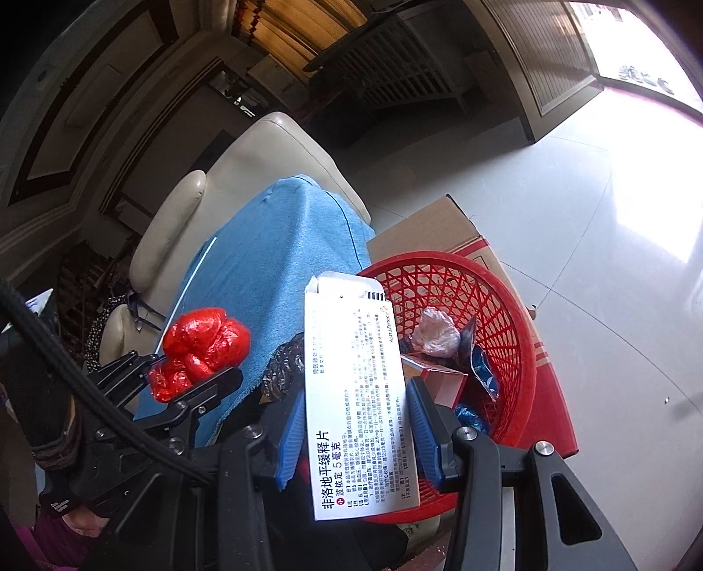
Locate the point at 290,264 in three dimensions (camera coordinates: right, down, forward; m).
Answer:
(-0.077, -0.053, 0.306)

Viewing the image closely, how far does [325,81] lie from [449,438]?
13.287ft

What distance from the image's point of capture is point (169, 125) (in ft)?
9.73

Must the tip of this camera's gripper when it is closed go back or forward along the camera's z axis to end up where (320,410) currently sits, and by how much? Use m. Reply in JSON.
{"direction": "back", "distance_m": 0.023}

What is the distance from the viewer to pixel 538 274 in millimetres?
691

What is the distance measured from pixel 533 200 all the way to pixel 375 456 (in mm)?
1074

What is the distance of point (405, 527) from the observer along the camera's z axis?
16.00 inches

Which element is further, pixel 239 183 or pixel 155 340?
pixel 155 340

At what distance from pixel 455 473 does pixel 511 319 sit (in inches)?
5.37

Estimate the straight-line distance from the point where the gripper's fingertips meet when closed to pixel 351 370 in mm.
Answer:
13

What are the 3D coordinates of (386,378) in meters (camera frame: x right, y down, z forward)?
(0.014, 0.032, 0.121)

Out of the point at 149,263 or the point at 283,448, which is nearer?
the point at 283,448

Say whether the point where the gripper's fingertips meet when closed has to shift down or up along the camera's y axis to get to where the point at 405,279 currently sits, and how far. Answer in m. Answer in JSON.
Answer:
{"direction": "up", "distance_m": 0.068}

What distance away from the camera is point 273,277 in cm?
31.5

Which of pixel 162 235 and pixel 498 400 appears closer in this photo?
pixel 498 400

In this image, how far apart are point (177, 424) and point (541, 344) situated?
34.2cm

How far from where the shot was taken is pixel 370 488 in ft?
0.30

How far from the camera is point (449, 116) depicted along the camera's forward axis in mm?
1458

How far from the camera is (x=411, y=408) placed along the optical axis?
11.1 cm

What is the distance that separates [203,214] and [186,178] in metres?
0.16

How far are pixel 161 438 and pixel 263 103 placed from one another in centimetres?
519.7

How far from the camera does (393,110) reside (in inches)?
84.57

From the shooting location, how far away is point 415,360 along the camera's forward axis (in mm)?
244

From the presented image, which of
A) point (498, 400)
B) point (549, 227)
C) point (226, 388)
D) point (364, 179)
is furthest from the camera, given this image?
point (364, 179)

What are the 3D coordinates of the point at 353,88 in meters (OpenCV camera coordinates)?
(-0.027, -2.009, 1.848)

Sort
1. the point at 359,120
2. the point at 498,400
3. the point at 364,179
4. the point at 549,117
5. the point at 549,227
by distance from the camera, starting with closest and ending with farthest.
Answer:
the point at 498,400 < the point at 549,227 < the point at 549,117 < the point at 364,179 < the point at 359,120

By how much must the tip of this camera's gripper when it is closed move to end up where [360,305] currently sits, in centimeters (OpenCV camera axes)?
(0.1, -3.9, 1.0)
